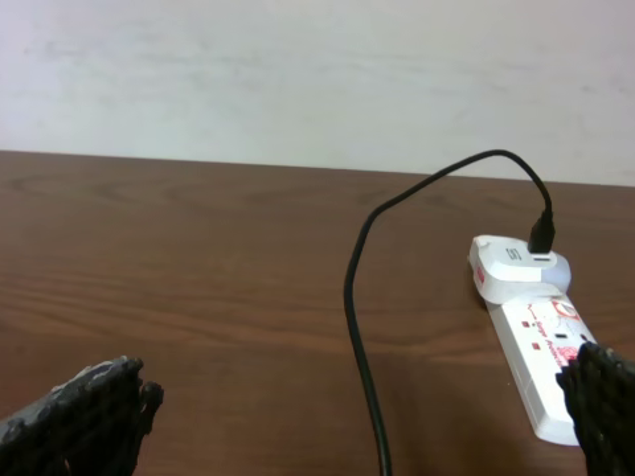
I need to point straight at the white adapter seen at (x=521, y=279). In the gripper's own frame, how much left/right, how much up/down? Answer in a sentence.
It's 5.7 inches to the right and 4.2 inches down in the gripper's frame.
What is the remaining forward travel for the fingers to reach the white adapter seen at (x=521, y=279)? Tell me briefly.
About 9.1 inches along the axis.
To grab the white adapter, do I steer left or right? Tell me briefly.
For the white adapter, it's right.
